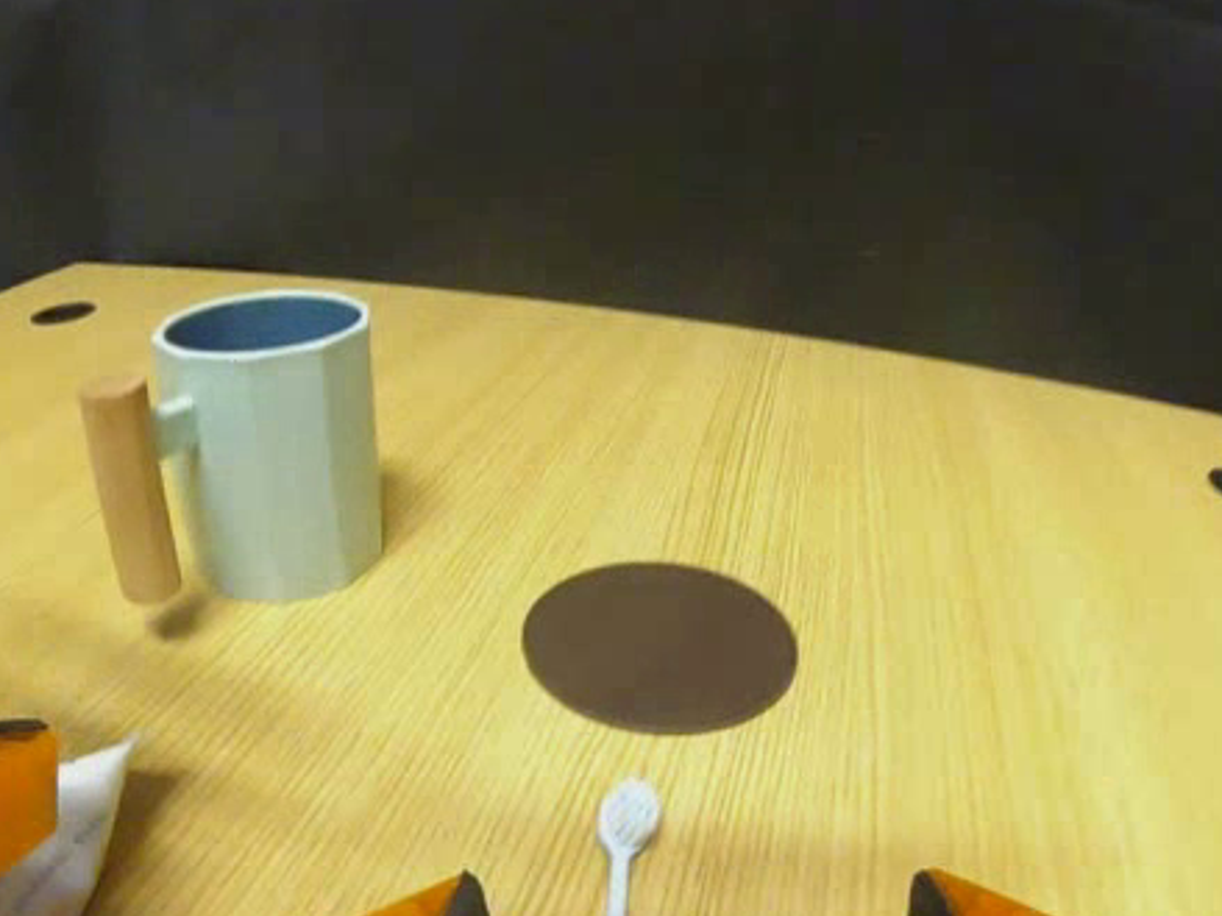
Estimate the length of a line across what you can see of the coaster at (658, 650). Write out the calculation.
Physical size ≈ 8.1 cm
Edge pixels: (524, 648), (797, 648)
Size in the image = 797 - 524 = 273 px
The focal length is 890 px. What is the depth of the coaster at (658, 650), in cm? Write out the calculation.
Depth = focal length × physical size / size in the image = 890 × 8.1 / 273 = 26.4 cm
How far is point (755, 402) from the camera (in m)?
0.442
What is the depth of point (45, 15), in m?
0.484
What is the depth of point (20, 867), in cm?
13.5
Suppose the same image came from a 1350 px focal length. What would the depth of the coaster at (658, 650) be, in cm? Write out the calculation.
Depth = focal length × physical size / size in the image = 1350 × 8.1 / 273 = 40.1 cm
